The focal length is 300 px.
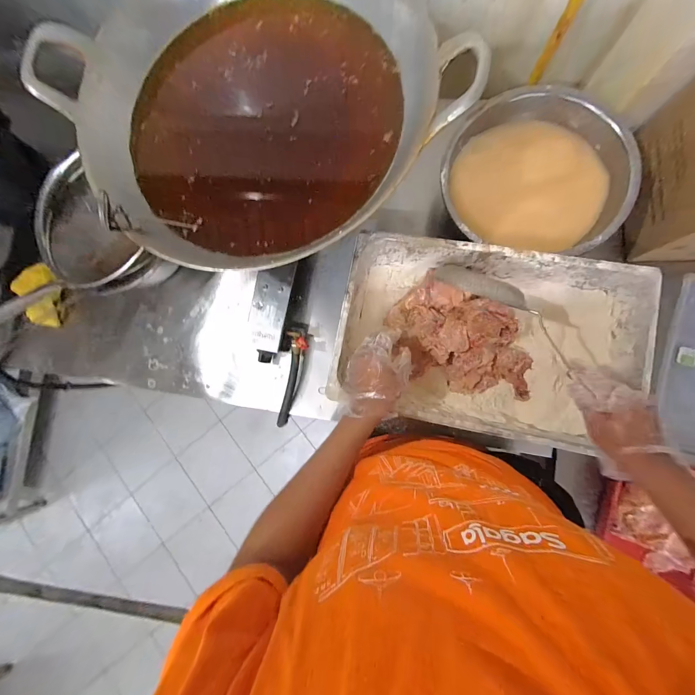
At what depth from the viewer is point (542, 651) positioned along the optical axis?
170 millimetres

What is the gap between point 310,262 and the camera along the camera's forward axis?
75.1cm

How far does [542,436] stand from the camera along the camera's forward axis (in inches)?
20.26

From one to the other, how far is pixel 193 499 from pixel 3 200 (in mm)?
1371

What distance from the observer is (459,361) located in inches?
23.28

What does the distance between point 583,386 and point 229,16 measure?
84.1cm

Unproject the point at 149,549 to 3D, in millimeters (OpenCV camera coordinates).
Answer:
(-1059, 1080, 1618)

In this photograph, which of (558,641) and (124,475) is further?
(124,475)

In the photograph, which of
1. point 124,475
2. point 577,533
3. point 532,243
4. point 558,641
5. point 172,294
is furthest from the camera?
point 124,475

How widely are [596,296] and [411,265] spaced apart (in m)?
0.369

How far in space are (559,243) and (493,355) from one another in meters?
0.243

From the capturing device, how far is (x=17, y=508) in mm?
1463

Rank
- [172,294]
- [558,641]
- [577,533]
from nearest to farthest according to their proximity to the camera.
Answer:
[558,641] → [577,533] → [172,294]

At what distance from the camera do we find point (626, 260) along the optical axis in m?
0.627

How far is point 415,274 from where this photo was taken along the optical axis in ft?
2.148

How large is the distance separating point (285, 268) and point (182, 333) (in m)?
0.324

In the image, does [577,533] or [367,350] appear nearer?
[577,533]

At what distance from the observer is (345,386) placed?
1.812ft

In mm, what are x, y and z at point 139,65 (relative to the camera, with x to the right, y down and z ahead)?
(-361, -489, 527)

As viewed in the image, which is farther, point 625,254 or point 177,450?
point 177,450

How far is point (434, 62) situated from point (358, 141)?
14.0 cm

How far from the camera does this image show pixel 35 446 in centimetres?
148.0

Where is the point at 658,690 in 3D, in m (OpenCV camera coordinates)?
(0.156, 0.172, 0.152)
